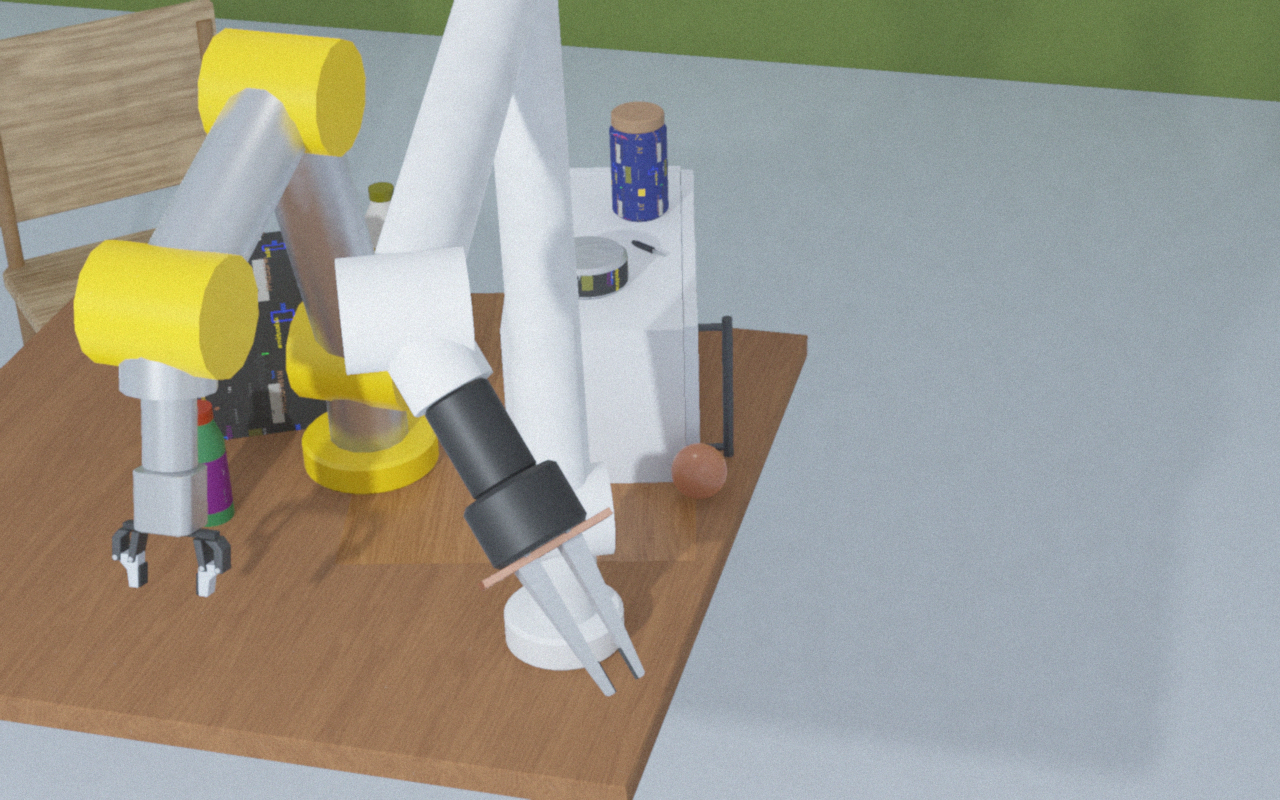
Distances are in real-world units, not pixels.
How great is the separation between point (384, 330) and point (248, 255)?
0.430 metres

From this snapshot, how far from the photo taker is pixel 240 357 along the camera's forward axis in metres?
1.903

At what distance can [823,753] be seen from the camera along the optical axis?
129.68 inches

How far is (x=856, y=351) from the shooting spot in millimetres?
4353

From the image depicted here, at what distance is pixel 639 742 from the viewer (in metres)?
1.926

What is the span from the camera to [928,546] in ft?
12.329

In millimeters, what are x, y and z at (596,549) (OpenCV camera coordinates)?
(-39, 133, 1973)

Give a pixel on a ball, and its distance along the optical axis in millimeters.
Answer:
[699, 471], 2224 millimeters

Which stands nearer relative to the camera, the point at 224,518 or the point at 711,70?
the point at 224,518

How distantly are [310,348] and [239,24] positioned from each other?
3997 mm

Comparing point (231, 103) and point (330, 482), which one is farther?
point (330, 482)

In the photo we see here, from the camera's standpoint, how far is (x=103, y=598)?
2138 millimetres

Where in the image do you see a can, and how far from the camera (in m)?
(600, 267), 2.246 m

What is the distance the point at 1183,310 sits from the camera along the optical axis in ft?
14.634

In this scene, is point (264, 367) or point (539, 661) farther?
point (264, 367)

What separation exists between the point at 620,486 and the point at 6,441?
2.226ft

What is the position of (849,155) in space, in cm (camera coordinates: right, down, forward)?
(48.9, -57.1, 516.6)

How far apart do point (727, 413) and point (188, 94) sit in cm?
179.7

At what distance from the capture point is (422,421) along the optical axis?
2342mm
